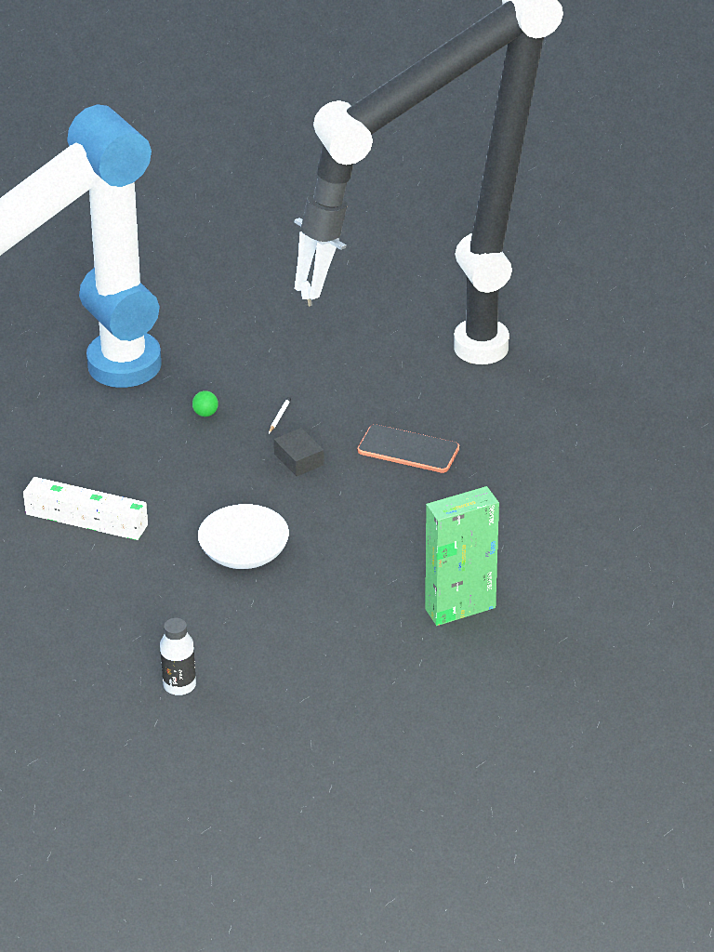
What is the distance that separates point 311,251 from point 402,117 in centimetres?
82.1

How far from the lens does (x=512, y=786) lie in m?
3.37

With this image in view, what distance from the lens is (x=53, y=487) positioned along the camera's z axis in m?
3.77

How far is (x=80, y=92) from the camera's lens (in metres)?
4.70

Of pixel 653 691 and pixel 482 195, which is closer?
pixel 653 691

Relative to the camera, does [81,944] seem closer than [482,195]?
Yes

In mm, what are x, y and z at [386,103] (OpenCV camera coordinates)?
(42, -539, 3720)

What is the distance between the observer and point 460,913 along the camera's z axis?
320.2 cm

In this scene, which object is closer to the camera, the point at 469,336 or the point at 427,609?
the point at 427,609

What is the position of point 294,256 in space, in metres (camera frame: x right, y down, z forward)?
(-0.105, -0.367, 4.292)

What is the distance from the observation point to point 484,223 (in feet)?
12.84

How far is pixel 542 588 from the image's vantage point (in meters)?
3.66

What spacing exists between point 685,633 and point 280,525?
23.86 inches

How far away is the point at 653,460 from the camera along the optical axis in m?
3.87

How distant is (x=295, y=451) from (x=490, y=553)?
43.1cm

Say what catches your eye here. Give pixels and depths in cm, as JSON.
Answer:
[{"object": "phone", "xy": [408, 448], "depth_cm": 388.8}, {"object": "bowl", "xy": [243, 535], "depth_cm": 374.5}]

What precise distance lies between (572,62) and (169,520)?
1.45 meters

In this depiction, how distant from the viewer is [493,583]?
3.59 metres
